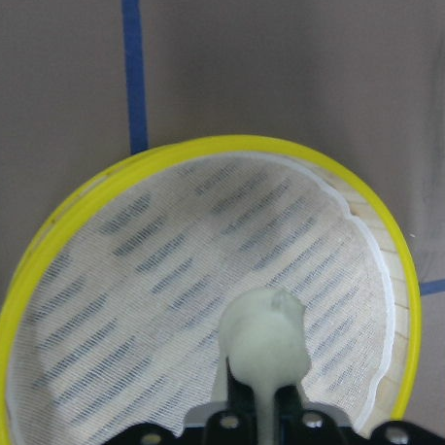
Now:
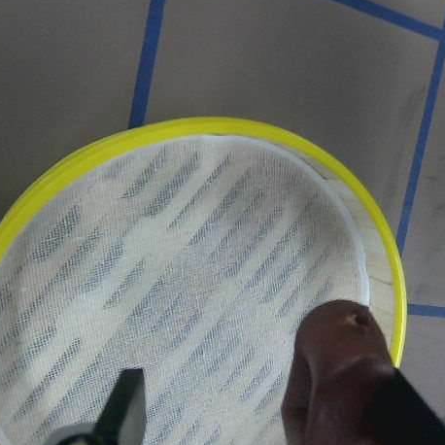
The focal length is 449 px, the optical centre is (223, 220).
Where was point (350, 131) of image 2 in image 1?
[382, 98]
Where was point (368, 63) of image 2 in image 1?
[387, 13]
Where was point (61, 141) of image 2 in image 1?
[59, 199]
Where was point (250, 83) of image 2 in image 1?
[259, 71]
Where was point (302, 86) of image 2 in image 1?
[319, 60]
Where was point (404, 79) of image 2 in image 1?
[429, 21]
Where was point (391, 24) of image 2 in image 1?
out of view
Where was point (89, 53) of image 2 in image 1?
[65, 86]
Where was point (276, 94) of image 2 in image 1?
[292, 77]
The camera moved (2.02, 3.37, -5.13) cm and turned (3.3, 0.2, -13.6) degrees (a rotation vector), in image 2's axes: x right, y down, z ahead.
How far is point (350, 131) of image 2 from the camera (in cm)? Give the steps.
In image 1: (382, 98)
Lens distortion: small
With the camera's turn undone = (382, 98) rotated by (-3.3, -0.2, 13.6) degrees = (399, 165)
Parallax in x = 399 - 350 = 49 px
Pixels from centre = 399 - 223 = 176 px
Depth = (focal length · move right - pixels from centre · move ahead) / parallax = (449 · 2.02 - 176 · (-5.13)) / 49 = (906.98 - (-902.88)) / 49 = 1809.86 / 49 = 36.9 cm
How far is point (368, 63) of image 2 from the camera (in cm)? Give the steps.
In image 1: (387, 13)
Lens distortion: small
With the camera's turn undone = (387, 13) rotated by (-3.3, -0.2, 13.6) degrees = (422, 86)
Parallax in x = 422 - 368 = 54 px
Pixels from centre = 422 - 223 = 199 px
Depth = (focal length · move right - pixels from centre · move ahead) / parallax = (449 · 2.02 - 199 · (-5.13)) / 54 = (906.98 - (-1020.87)) / 54 = 1927.85 / 54 = 35.7 cm
